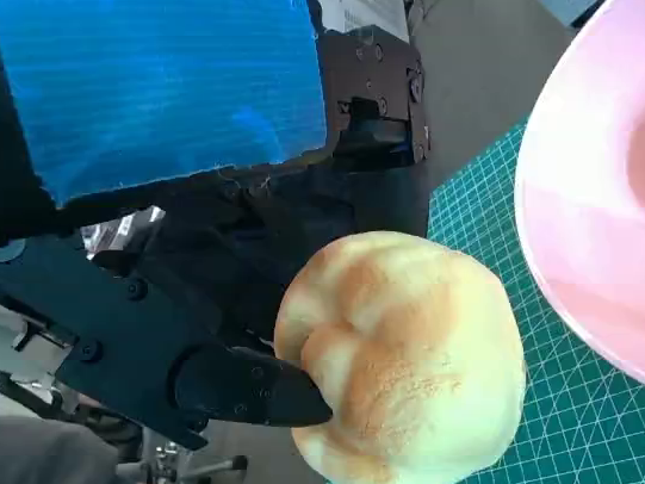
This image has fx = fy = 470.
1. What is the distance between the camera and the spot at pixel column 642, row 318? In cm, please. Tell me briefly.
Close to 17 cm.
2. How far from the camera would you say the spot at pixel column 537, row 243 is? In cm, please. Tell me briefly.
It's 20 cm away.
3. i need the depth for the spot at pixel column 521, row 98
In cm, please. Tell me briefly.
About 150 cm from the camera.
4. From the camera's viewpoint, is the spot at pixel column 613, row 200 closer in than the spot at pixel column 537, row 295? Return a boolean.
True
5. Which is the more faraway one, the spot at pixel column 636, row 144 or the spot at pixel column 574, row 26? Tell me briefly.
I'd go with the spot at pixel column 574, row 26.
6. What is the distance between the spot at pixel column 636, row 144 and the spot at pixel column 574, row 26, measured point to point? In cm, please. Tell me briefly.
153 cm
